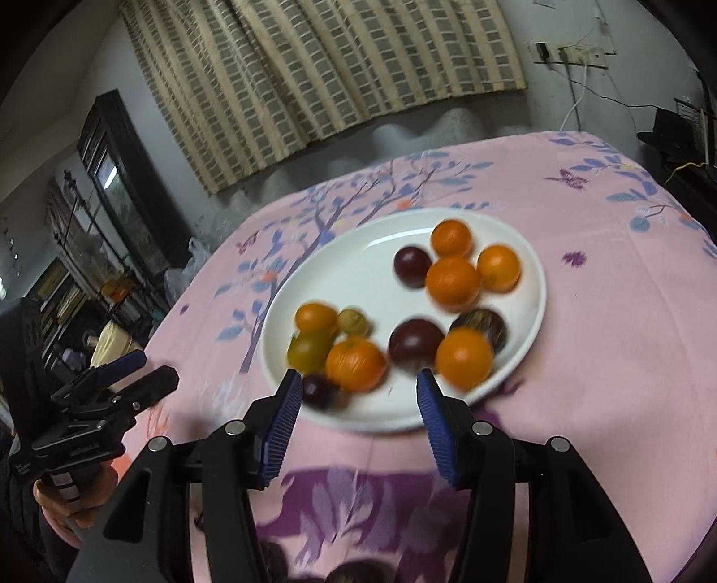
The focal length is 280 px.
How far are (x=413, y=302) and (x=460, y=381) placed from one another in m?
0.115

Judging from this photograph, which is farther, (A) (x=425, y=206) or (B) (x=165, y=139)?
(B) (x=165, y=139)

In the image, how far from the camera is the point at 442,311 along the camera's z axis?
22.7 cm

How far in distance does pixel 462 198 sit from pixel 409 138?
0.702 meters

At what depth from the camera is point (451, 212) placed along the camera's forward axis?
0.922ft

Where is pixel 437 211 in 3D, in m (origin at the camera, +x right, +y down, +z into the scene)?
(0.087, -0.107, 0.294)

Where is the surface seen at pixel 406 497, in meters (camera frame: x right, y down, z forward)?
(0.028, 0.116, 0.136)

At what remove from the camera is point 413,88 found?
0.677 m

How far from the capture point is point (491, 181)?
358mm

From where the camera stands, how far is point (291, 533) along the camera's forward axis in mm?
139

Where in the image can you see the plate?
[359,417]

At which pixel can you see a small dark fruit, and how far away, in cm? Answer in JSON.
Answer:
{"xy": [319, 389], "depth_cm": 16.8}

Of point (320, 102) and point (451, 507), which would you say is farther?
point (320, 102)

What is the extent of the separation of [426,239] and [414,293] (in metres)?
0.077

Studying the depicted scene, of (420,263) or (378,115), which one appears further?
(378,115)

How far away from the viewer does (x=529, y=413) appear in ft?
0.459

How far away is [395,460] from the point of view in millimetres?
156

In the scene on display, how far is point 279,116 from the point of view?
732mm

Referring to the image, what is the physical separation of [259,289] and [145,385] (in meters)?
0.276
